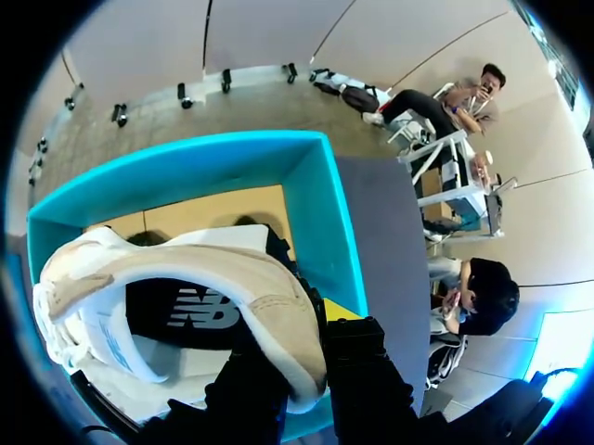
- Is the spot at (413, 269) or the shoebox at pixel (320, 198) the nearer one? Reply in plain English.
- The shoebox at pixel (320, 198) is closer.
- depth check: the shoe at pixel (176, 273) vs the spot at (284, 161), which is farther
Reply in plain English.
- The spot at (284, 161), it's more distant.
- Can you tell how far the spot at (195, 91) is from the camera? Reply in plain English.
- The spot at (195, 91) sits about 912 mm away.
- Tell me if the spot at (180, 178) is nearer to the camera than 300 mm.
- Yes.
